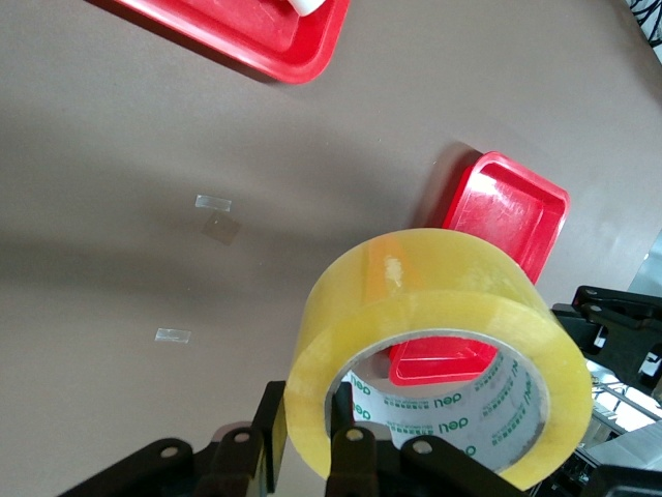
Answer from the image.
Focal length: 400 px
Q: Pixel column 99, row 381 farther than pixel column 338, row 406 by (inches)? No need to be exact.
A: Behind pixel column 338, row 406, at a greater camera distance, sits pixel column 99, row 381, by 9 inches.
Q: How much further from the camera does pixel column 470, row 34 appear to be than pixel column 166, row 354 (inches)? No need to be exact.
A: Pixel column 470, row 34 is farther from the camera than pixel column 166, row 354 by 2 inches.
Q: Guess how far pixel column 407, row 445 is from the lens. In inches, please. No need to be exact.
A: The camera depth at pixel column 407, row 445 is 4 inches.
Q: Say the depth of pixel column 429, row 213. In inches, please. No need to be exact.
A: In this image, the depth of pixel column 429, row 213 is roughly 20 inches.
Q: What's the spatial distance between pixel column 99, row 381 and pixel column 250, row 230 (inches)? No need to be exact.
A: The vector from pixel column 99, row 381 to pixel column 250, row 230 has a length of 8 inches.
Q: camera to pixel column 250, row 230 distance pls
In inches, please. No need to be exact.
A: Seen from the camera, pixel column 250, row 230 lies at a depth of 15 inches.
